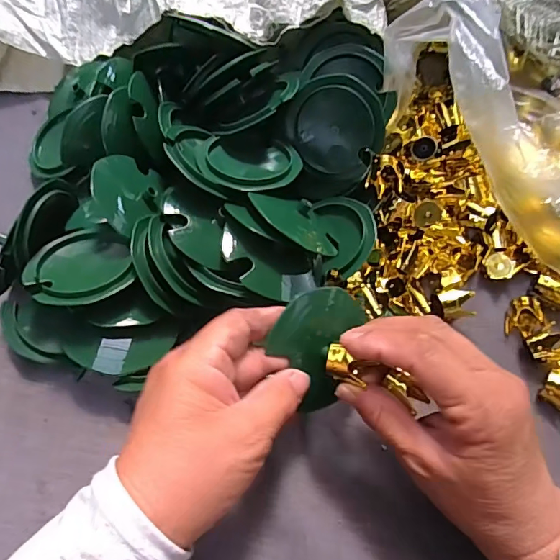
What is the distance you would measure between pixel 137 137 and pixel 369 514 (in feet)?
1.000

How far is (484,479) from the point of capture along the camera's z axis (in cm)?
21.1

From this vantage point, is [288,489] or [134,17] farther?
[134,17]

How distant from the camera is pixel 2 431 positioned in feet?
0.963

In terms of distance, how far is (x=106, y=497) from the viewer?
0.194 m

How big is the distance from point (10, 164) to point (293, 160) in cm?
26.7

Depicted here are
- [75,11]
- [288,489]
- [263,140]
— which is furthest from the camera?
[75,11]

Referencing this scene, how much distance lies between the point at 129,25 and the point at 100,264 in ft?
0.750

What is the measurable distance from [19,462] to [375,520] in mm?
225

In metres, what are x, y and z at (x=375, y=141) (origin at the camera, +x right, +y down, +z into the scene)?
(0.070, -0.102, 0.335)

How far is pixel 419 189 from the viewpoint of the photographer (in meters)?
0.380

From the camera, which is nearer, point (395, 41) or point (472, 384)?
point (472, 384)

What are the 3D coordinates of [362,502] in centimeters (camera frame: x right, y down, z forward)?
(5.2, 14.0, 28.6)

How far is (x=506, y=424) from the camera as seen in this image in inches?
8.14

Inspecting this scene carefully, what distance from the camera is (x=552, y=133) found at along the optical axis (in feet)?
1.218

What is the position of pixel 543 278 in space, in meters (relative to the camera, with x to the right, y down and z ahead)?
(0.206, -0.001, 0.356)

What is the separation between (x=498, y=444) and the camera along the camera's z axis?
20.7 cm

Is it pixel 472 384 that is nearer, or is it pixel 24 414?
pixel 472 384

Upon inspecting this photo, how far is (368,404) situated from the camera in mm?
244

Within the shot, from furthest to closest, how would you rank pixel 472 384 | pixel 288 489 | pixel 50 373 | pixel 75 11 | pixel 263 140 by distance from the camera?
1. pixel 75 11
2. pixel 263 140
3. pixel 50 373
4. pixel 288 489
5. pixel 472 384

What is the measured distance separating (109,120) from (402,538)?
34.2cm

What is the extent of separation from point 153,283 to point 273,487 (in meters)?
0.148

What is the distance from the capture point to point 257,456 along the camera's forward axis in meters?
0.212
